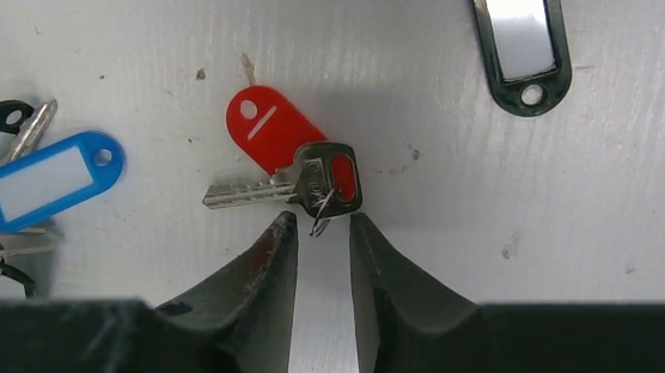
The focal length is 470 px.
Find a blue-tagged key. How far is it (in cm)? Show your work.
Pixel: (41, 184)
Edge pixels: (35, 151), (60, 211)
Apparent size = sqrt((60 - 35)**2 + (211 - 151)**2) = 65 px
Real size ~ 2.2 cm
Depth = focal length * real size / apparent size = 470 * 2.2 / 65 = 15.9 cm
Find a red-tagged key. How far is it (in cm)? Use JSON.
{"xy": [269, 129], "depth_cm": 14.8}
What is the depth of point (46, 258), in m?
0.18
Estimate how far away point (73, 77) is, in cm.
15.7
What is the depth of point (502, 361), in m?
0.03
